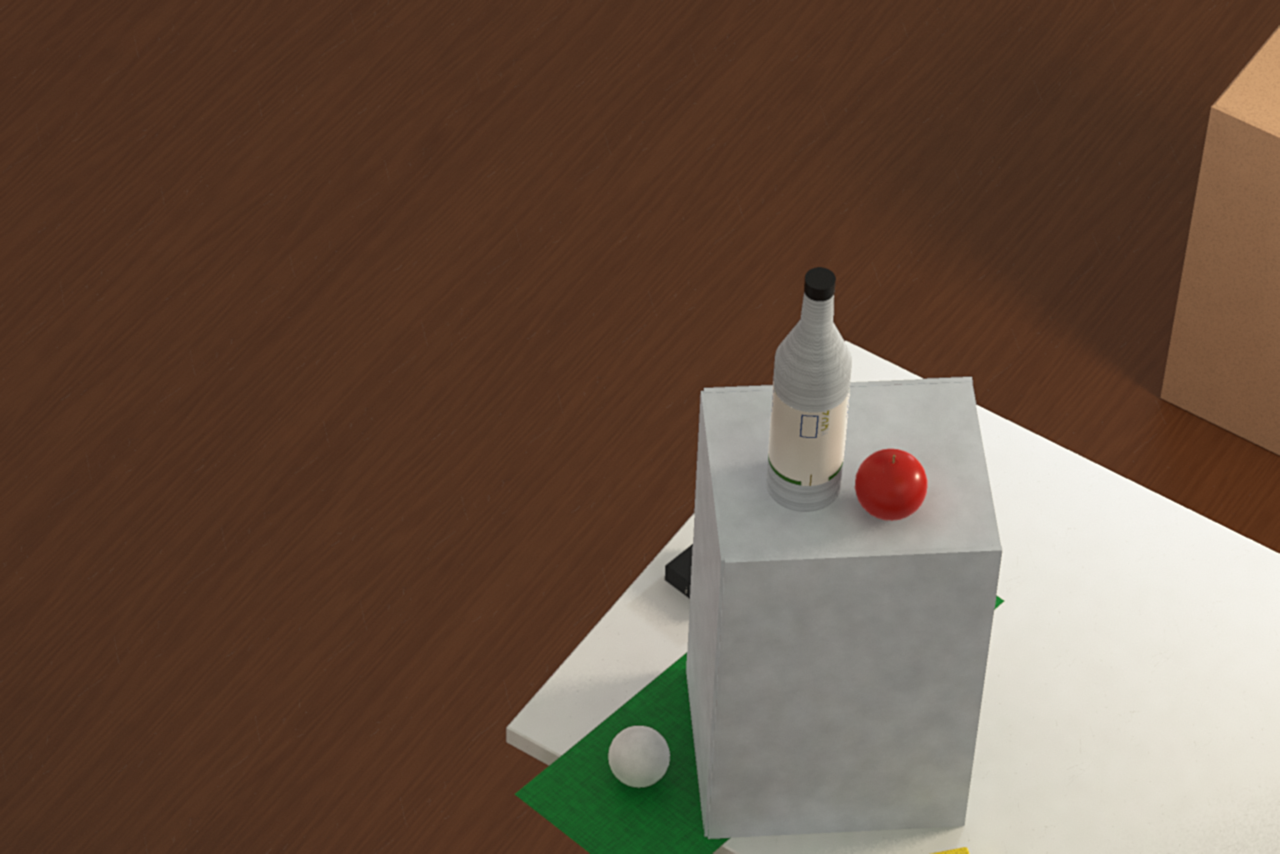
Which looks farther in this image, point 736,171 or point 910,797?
point 736,171

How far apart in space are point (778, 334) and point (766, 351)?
0.039m

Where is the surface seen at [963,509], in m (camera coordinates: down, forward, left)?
(0.083, 4.229, -0.327)

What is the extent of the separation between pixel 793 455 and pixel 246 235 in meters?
2.301

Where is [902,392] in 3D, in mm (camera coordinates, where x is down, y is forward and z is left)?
(-36, 4334, -272)

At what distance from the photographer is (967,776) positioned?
4473 millimetres

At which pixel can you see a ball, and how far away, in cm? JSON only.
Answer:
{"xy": [639, 756], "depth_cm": 451.7}

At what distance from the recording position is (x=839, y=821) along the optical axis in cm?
451.5

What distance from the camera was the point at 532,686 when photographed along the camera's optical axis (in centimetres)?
575.1

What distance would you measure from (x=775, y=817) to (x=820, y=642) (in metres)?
0.299

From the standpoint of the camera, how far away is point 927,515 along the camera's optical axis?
422.3 centimetres

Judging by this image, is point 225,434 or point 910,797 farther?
point 225,434

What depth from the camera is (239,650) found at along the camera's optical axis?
5781mm

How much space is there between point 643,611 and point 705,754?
30.8cm

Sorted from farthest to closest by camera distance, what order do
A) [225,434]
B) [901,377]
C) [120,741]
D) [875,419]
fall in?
[225,434]
[120,741]
[901,377]
[875,419]

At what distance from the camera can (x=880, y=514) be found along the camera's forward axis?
418.7cm

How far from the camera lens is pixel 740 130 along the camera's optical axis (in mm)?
6493

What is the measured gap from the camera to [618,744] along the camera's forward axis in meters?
4.530
